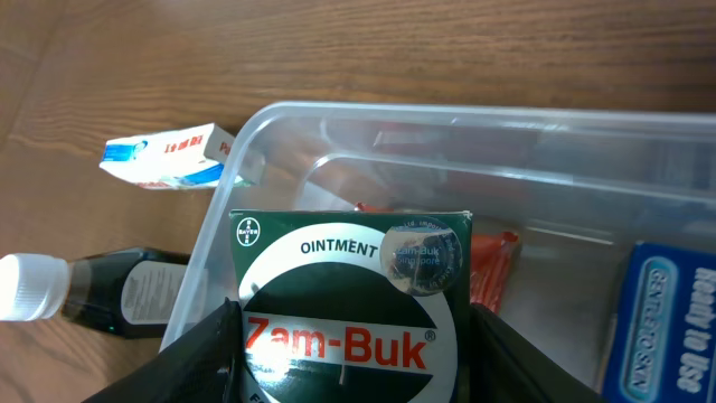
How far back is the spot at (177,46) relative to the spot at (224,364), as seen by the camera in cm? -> Approximately 29.2 cm.
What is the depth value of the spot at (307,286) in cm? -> Approximately 8.4 cm.
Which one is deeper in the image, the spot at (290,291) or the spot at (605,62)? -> The spot at (605,62).
